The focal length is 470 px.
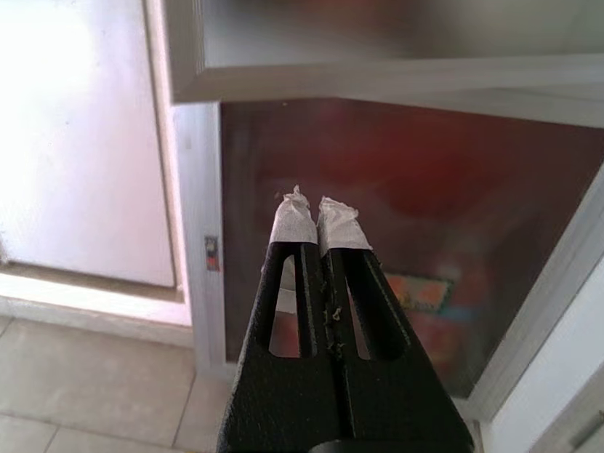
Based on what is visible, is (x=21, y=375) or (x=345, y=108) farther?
(x=21, y=375)

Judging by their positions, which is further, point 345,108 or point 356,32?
point 345,108

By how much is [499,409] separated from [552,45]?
75.5 centimetres

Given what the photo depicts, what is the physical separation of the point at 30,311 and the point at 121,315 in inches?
11.41

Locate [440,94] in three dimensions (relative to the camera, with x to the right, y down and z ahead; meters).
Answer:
(0.183, -0.176, 0.634)

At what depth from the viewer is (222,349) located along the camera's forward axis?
3.400ft

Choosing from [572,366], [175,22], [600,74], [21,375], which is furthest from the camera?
[21,375]

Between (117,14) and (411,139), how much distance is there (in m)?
0.582

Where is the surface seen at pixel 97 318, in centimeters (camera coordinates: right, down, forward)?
(-58.9, 26.3, 131.0)

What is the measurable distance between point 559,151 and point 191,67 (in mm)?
513

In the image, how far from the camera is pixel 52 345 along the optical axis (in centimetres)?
129.3

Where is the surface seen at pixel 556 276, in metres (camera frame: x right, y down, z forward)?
(0.402, 0.080, 0.762)

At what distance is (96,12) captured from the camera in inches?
33.12

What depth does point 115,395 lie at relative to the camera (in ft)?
3.952

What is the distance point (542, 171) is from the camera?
2.229 ft

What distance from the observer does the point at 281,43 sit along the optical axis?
0.430 m

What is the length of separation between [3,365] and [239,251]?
0.875 meters

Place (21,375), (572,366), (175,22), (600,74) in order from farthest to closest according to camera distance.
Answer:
(21,375) → (572,366) → (600,74) → (175,22)

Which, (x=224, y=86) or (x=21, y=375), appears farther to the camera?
(x=21, y=375)

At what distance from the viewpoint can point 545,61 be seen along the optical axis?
0.516 metres

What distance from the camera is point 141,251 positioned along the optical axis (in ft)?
3.913

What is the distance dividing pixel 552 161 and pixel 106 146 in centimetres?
85.3

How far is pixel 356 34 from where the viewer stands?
0.445 m
